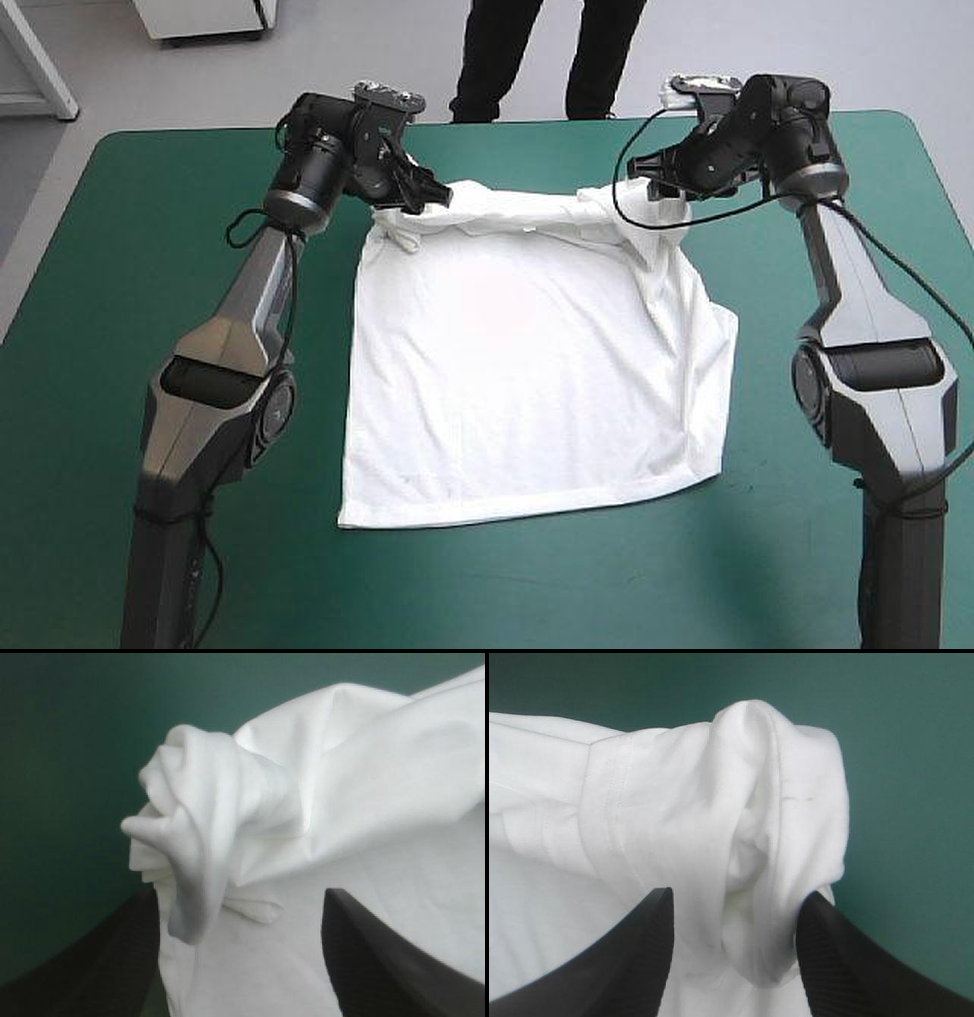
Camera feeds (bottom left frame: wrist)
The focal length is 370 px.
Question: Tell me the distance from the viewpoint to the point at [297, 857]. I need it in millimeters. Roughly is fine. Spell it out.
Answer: two hundred two millimetres

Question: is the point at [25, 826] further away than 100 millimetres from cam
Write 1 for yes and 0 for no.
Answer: 1

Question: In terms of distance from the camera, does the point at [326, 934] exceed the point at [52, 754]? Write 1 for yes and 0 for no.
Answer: 0

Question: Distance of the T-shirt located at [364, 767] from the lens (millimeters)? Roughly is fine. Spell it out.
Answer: two hundred three millimetres

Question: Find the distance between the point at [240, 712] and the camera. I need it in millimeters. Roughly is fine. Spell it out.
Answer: two hundred twenty-three millimetres

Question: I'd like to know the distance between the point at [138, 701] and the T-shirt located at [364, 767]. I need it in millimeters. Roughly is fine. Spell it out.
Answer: one hundred thirty-seven millimetres

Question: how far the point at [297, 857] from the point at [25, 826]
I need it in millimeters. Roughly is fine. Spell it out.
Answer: one hundred sixty millimetres

